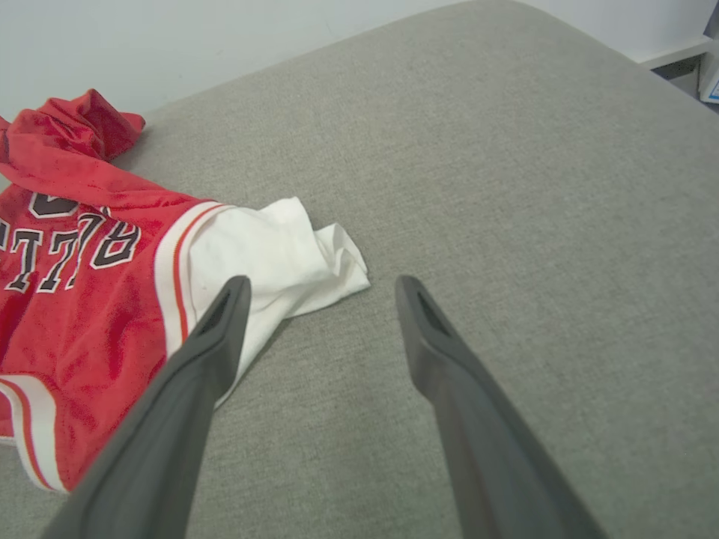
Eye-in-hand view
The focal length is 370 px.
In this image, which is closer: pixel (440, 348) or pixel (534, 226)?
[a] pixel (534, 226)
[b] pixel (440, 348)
b

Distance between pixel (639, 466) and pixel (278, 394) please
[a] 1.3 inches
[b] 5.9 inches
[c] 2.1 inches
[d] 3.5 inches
b

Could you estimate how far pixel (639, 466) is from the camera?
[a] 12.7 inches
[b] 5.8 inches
b

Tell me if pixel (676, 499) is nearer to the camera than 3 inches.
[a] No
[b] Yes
a

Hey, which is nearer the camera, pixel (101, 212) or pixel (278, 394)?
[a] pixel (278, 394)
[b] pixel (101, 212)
a

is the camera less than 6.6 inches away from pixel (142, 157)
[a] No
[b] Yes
a

